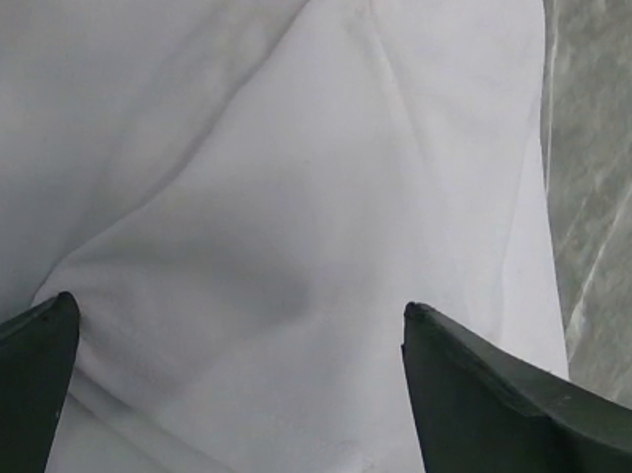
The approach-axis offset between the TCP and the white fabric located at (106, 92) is 1.8 in.
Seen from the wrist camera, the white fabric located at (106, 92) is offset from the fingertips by 1.3 in to the left.
